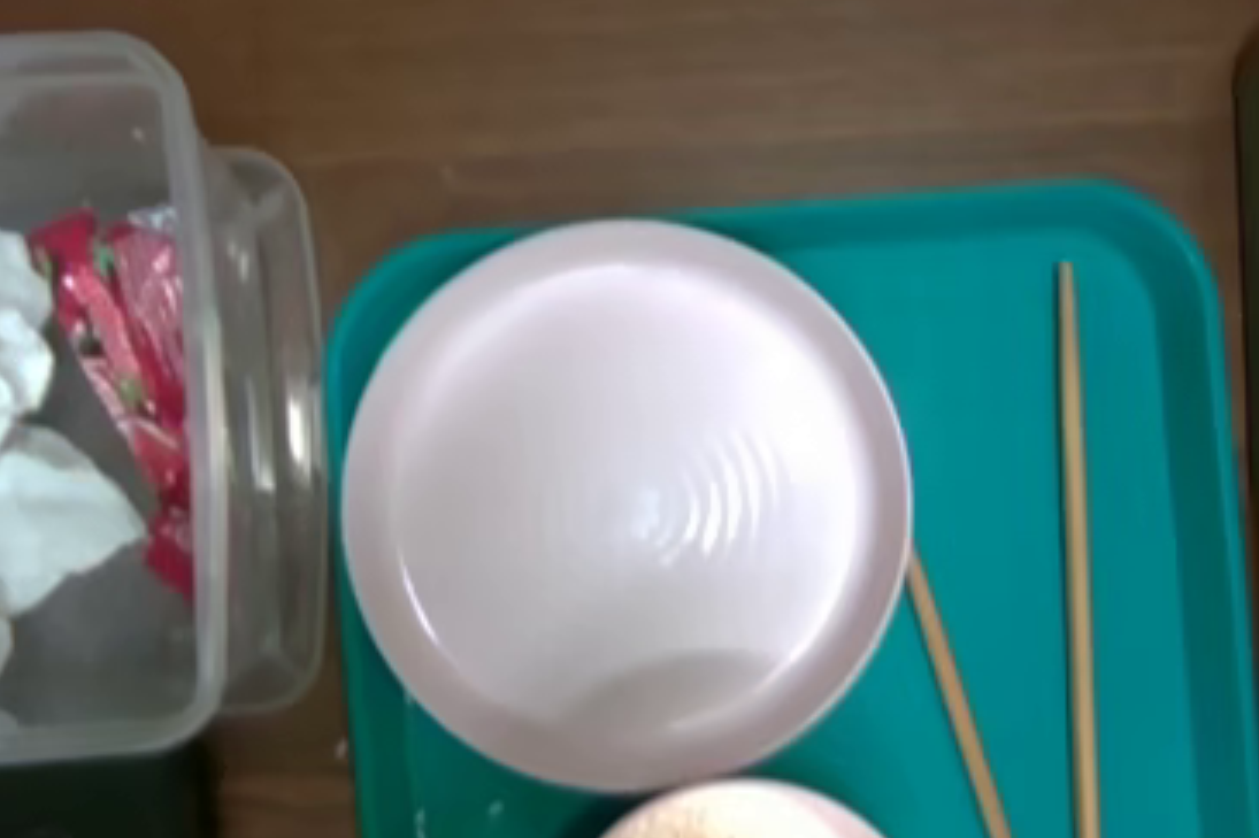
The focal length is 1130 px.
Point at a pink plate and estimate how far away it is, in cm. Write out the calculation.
Location: (629, 460)
Edge pixels: (343, 505), (908, 505)
Apparent size = 908 - 343 = 565 px
Physical size ≈ 18.7 cm
Depth = focal length × physical size / apparent size = 1130 × 18.7 / 565 = 37.4 cm
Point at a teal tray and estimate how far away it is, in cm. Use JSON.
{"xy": [926, 267], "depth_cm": 39.1}
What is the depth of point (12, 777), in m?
0.381
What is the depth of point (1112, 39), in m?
0.397
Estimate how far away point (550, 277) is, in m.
0.373
